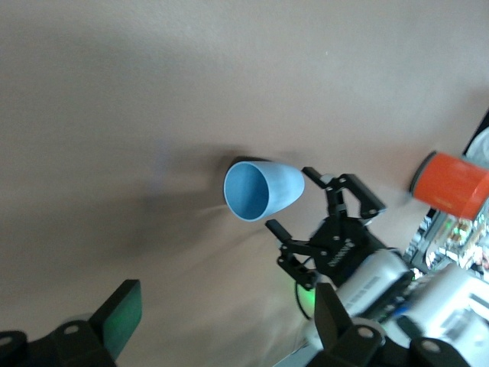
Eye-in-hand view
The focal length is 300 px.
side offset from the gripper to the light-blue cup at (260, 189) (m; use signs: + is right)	0.030
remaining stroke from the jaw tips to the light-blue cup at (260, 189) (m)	0.265
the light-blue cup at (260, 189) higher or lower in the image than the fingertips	higher
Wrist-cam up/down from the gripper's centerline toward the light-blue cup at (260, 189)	up
